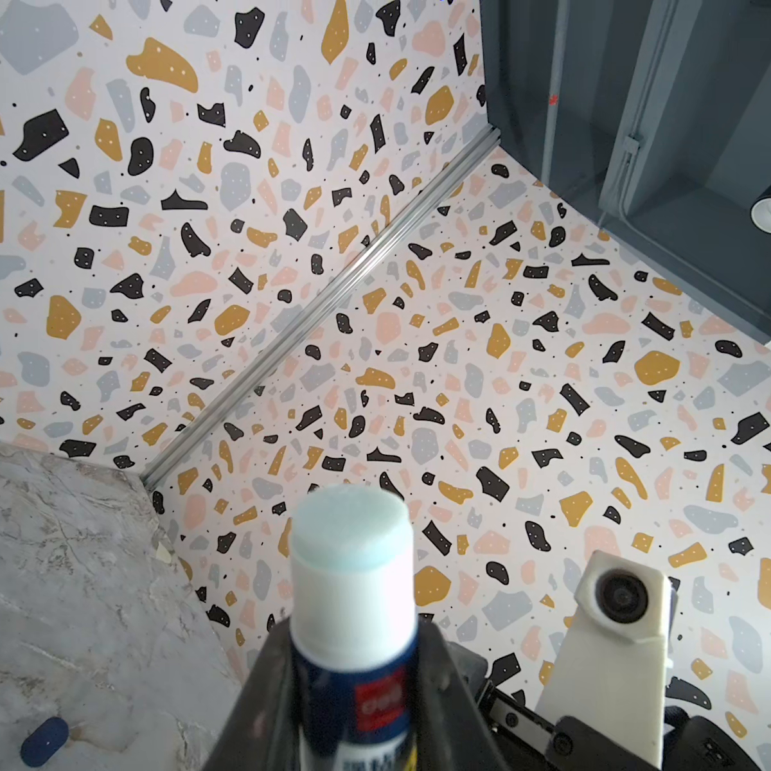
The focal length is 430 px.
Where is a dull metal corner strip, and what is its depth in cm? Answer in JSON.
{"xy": [478, 148], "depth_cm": 84.5}
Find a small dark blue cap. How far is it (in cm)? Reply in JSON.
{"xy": [50, 737], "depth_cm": 37.4}
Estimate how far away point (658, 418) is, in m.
0.682
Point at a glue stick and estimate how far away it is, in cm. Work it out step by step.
Location: (354, 606)
Endpoints: (290, 628), (416, 627)
Size in pixels = √((416 - 290)² + (628 - 627)²) = 126 px
Actual size ≈ 2.3 cm
Depth = focal length × actual size / size in pixels = 430 × 2.3 / 126 = 7.8 cm
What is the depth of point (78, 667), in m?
0.463
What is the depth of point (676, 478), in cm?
65.1
